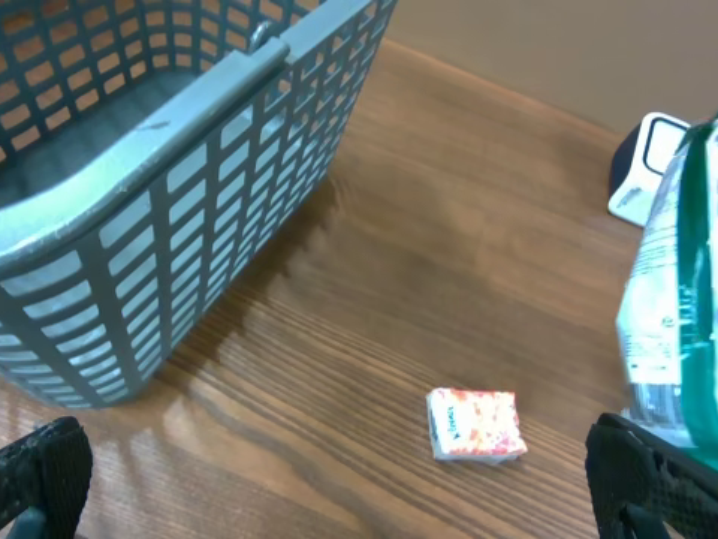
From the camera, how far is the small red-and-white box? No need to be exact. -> 393 mm
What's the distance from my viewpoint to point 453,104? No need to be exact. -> 683 mm
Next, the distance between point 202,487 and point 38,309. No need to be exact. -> 220 mm
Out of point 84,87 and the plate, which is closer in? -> not in frame
